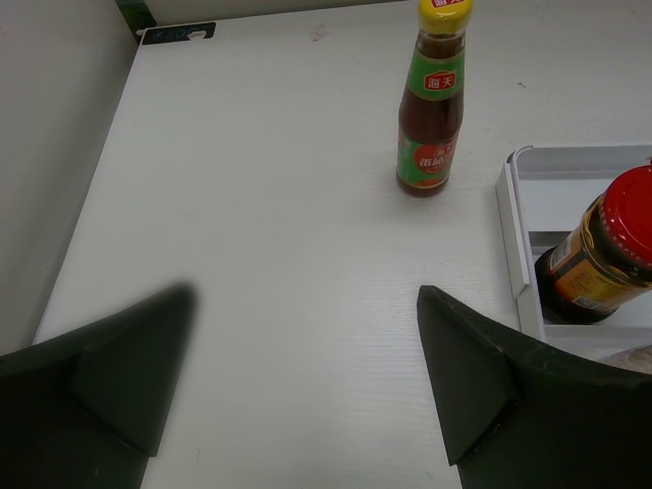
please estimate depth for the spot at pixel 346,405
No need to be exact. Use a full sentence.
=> In this image, the depth of the spot at pixel 346,405 is roughly 33 cm.
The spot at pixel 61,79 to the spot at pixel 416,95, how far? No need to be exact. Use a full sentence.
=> The real-world distance between the spot at pixel 61,79 and the spot at pixel 416,95 is approximately 44 cm.
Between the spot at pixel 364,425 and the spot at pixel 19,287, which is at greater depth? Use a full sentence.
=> Of the spot at pixel 364,425 and the spot at pixel 19,287, the more distant from the viewpoint is the spot at pixel 19,287.
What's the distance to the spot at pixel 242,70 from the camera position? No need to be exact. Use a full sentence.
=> From the viewpoint of this photo, the spot at pixel 242,70 is 53 cm away.
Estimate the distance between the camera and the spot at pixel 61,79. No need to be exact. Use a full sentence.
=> Measured from the camera, the spot at pixel 61,79 is 49 cm away.
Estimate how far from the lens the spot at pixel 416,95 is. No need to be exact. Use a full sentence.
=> The spot at pixel 416,95 is at a depth of 30 cm.
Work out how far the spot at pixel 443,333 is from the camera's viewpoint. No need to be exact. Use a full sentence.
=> The distance from the camera to the spot at pixel 443,333 is 12 cm.
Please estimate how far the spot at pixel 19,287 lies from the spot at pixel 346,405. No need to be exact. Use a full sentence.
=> In the real scene, the spot at pixel 19,287 and the spot at pixel 346,405 are separated by 38 cm, point to point.
